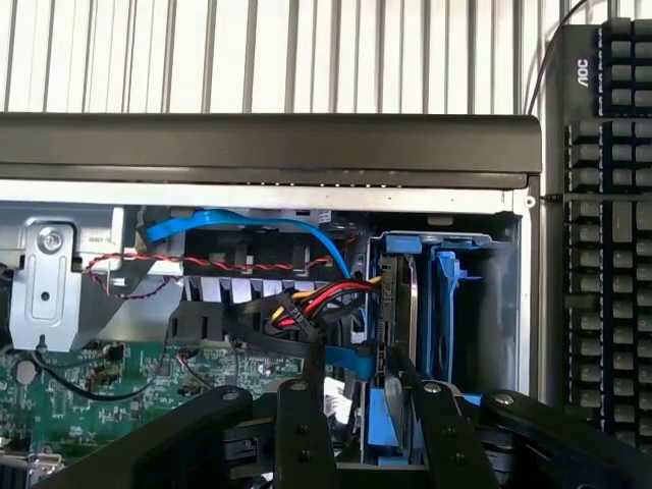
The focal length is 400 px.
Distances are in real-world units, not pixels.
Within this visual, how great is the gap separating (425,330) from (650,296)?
0.657 feet

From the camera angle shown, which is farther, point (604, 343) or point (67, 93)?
point (67, 93)

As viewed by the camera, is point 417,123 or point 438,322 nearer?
point 417,123

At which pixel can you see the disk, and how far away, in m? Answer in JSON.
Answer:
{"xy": [400, 307], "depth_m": 0.200}

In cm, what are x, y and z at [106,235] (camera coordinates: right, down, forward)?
(-14.6, -0.9, 26.6)

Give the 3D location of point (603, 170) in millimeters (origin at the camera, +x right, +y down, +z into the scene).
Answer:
(218, -61, 311)

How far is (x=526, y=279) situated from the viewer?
0.17 metres

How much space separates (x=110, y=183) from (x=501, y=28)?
36.1 cm

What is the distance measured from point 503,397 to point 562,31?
0.36 metres

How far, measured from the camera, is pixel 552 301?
332 millimetres

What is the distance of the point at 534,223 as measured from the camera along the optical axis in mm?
176

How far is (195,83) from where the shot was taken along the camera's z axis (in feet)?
1.26

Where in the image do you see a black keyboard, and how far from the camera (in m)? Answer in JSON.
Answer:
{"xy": [605, 203], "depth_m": 0.309}

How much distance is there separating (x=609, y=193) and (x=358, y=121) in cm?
24.5

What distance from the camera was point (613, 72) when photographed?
0.31 meters

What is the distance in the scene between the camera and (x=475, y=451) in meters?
0.08

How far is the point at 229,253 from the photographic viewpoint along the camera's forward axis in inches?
10.08

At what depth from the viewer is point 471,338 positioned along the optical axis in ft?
0.76

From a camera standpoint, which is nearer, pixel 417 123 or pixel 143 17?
pixel 417 123
